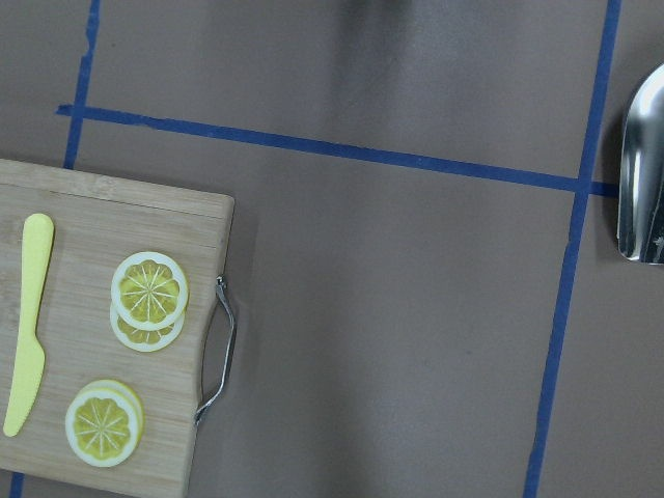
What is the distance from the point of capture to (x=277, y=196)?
14.96 inches

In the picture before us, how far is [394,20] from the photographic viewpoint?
376mm

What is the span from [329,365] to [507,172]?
0.668 feet

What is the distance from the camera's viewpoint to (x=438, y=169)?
0.372 metres

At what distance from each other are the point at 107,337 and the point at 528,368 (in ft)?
1.064

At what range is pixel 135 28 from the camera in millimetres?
389

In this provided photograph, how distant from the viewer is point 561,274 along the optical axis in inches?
14.39

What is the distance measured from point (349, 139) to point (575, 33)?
191 mm

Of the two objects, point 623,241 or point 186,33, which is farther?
point 186,33

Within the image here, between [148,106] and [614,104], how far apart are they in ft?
1.194

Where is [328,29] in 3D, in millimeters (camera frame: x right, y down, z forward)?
(-4, -172, 379)

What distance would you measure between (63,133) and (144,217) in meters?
0.105

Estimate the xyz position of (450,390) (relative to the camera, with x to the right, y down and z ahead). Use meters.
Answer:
(0.091, 0.110, 0.370)

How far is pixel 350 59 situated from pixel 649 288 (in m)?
0.289

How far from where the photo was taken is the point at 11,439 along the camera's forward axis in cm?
37.5

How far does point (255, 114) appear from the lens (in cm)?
38.2

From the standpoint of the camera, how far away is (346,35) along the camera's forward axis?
1.240 ft

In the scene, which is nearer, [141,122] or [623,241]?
[623,241]

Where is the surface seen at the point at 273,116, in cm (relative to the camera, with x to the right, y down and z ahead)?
(-4.8, -10.4, 38.1)

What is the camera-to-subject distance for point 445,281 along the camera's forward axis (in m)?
0.371
